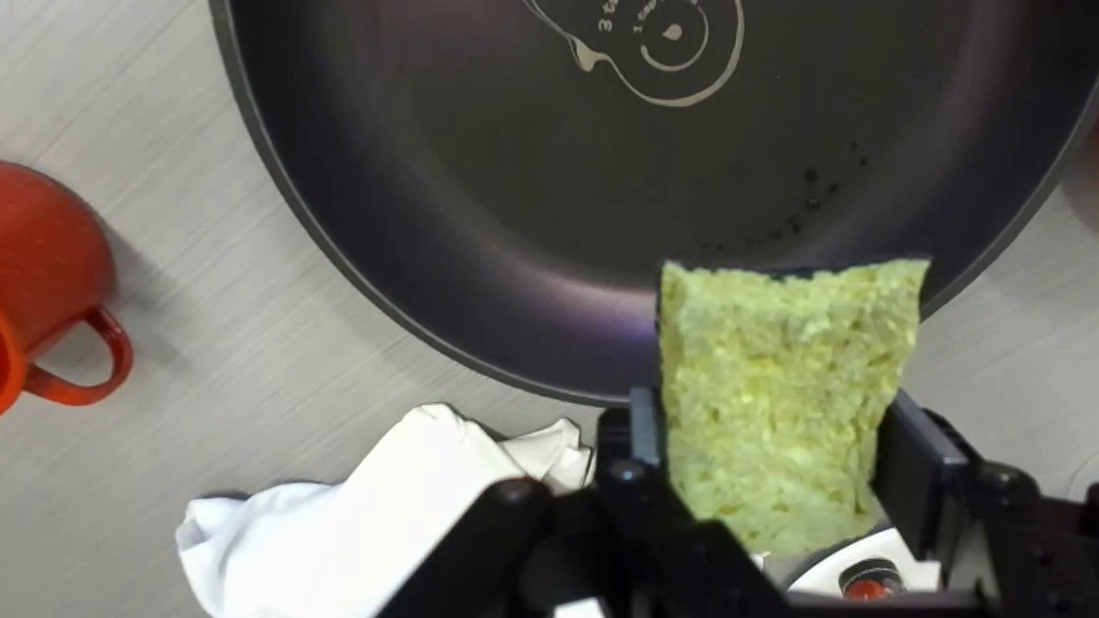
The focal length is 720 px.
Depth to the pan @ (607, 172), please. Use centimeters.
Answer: Looks like 32.5 centimeters.
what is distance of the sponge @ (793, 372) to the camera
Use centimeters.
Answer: It's roughly 14.4 centimeters from the lens.
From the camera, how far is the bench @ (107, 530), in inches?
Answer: 17.2 inches or so.
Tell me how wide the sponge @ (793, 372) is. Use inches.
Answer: I'd put it at 1.8 inches.
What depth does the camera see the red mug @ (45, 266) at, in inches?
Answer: I'd say 11.4 inches.
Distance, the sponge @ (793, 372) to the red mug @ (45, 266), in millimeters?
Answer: Just about 306 millimeters.
